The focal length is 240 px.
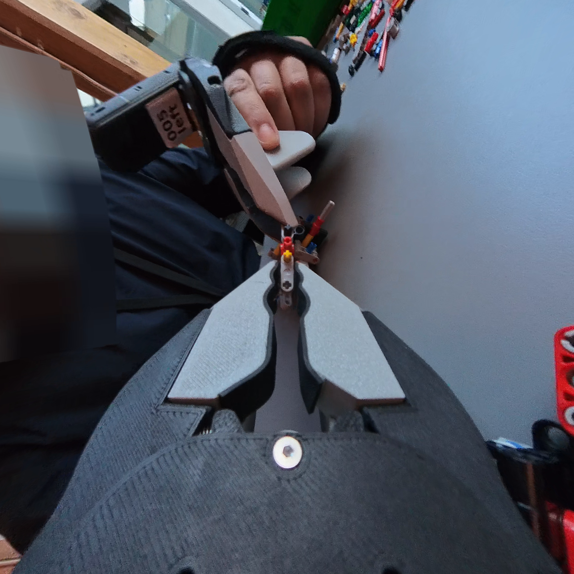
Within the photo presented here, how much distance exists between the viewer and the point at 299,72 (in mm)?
177

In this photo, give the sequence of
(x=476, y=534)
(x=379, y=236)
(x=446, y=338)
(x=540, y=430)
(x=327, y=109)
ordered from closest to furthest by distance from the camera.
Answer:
(x=476, y=534), (x=540, y=430), (x=446, y=338), (x=379, y=236), (x=327, y=109)

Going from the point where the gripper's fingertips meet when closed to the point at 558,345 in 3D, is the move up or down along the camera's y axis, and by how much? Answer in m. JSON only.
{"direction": "down", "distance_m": 0.027}

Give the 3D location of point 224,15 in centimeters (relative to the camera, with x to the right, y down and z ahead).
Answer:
(-91.8, -397.7, 353.0)

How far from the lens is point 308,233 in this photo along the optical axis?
20.6cm

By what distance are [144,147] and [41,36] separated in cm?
105.1

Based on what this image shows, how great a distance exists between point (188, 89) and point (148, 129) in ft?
0.163

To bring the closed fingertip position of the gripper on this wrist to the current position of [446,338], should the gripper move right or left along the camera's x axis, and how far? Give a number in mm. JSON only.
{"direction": "right", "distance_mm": 68}

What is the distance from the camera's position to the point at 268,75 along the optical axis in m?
0.172

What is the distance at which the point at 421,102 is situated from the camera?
160mm

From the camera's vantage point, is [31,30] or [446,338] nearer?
[446,338]

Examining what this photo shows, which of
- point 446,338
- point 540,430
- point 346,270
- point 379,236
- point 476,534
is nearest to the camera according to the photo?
point 476,534

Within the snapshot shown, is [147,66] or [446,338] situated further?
[147,66]

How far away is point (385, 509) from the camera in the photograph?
0.139ft

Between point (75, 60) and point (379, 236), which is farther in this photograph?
point (75, 60)

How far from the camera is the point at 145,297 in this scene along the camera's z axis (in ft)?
1.002

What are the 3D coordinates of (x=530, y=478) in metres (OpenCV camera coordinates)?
(0.050, 0.039, 0.049)

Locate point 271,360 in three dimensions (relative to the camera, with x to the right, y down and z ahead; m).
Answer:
(-0.005, 0.023, 0.076)

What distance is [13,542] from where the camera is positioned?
222 mm

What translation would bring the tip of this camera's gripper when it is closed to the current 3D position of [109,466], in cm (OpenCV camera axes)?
(-3.7, 5.2, -10.2)

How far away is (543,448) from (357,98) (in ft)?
0.977

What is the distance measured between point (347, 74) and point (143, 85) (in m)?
0.229

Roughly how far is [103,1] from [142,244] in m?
4.457

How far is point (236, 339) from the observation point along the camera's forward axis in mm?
82

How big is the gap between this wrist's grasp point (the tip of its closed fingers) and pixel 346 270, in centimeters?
5.0

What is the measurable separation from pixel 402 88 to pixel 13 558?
1198 mm

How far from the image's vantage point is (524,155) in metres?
0.097
